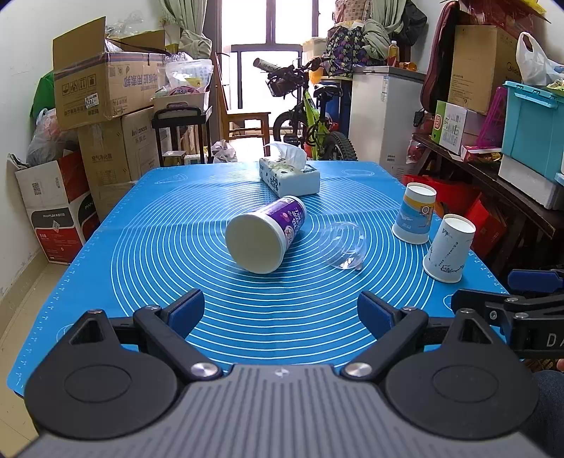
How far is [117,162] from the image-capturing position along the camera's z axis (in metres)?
0.798

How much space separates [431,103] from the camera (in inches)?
43.80

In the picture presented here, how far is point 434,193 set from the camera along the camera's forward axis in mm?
363

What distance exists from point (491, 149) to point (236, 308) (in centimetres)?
107.6

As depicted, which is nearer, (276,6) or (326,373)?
(326,373)

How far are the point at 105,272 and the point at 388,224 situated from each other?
0.471 metres

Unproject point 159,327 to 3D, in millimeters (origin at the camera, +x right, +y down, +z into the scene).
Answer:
(-43, 34, 80)

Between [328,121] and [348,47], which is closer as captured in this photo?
[328,121]

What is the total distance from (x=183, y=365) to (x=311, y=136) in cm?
127.3

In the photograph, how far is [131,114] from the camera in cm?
75.4

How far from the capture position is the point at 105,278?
1.014 ft

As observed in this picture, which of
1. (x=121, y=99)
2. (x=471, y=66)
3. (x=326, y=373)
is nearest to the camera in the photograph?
(x=326, y=373)

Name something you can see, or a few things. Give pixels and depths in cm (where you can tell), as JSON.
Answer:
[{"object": "purple cup", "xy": [268, 233], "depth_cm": 30.4}, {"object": "white freezer", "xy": [384, 112], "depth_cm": 134.6}, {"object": "blue mat", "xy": [169, 225], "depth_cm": 42.9}, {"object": "clear plastic cup", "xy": [343, 245]}, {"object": "bicycle", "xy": [310, 116]}, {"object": "tissue box", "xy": [290, 175], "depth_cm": 49.9}]

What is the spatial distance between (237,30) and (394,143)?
7.696 ft

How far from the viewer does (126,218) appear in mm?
452

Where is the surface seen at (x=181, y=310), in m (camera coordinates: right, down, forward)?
(-0.048, 0.038, 0.115)

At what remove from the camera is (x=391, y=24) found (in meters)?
1.436

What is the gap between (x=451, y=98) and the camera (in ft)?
3.086
